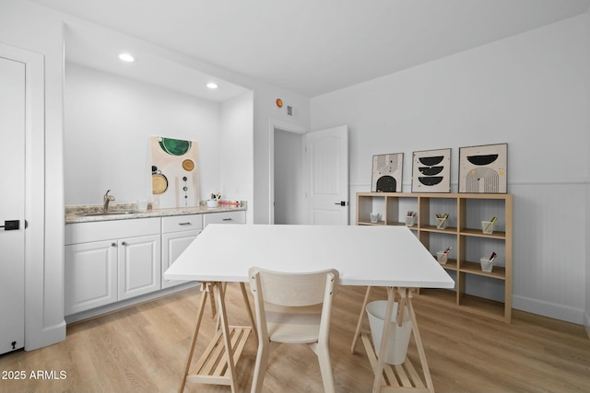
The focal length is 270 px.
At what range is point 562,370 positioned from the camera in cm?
177

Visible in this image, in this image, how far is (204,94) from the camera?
3.75 metres

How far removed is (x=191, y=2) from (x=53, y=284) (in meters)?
2.45

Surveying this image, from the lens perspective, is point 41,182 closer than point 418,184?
Yes

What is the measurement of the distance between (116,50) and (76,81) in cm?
66

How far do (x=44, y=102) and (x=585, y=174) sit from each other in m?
4.42

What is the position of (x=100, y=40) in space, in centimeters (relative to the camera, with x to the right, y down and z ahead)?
(-174, -140, 244)

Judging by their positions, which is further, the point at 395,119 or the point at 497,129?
the point at 395,119

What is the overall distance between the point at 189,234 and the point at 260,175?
3.92 ft

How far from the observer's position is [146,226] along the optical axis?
2771mm

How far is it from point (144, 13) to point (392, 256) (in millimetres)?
2666

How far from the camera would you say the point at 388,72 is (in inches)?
137

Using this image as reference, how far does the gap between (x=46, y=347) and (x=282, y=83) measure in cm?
363

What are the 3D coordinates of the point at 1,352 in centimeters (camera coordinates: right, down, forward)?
(-206, 110, 191)

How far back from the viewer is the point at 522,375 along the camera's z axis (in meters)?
1.72

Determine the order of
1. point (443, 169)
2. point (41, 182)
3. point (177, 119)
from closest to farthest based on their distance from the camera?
point (41, 182), point (443, 169), point (177, 119)

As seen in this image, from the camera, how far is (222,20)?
238 cm

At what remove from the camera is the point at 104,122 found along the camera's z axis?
3045 mm

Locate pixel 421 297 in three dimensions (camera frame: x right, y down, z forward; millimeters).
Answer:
(1370, 1096, 2949)

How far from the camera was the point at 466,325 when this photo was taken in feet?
7.74

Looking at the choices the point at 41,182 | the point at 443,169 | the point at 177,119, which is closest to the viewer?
the point at 41,182

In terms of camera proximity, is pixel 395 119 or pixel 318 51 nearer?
pixel 318 51

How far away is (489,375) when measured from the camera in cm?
173
